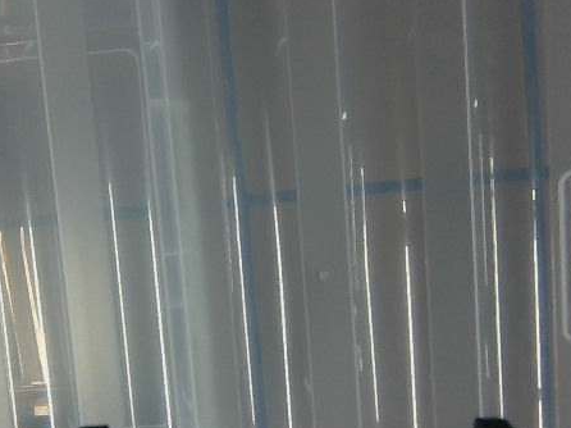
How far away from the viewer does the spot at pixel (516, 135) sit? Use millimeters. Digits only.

482

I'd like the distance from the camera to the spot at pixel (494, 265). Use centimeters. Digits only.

49.1

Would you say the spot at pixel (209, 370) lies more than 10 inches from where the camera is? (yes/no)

Yes.

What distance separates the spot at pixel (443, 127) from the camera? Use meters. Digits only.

0.479

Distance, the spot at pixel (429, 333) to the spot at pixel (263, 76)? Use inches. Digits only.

9.7

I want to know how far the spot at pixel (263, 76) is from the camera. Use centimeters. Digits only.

46.9

